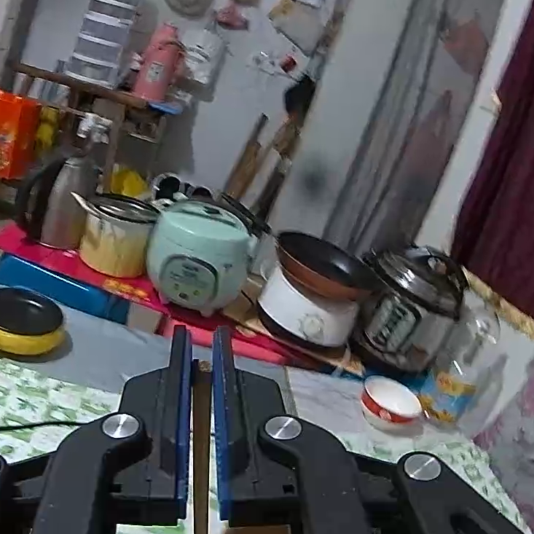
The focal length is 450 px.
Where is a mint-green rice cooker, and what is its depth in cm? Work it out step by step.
Location: (200, 248)
Opposite edges: (182, 305), (215, 206)
Span in pixels = √((215 − 182)² + (305 − 206)²) = 104 px
Real span ≈ 22.2 cm
Distance from the camera = focal length × real span ÷ span in pixels = 450 × 22.2 ÷ 104 = 96.1 cm
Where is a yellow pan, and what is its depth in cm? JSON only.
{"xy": [14, 320], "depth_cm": 63.8}
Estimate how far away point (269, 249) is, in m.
0.964
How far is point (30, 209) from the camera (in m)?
0.978
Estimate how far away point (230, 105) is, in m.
2.361
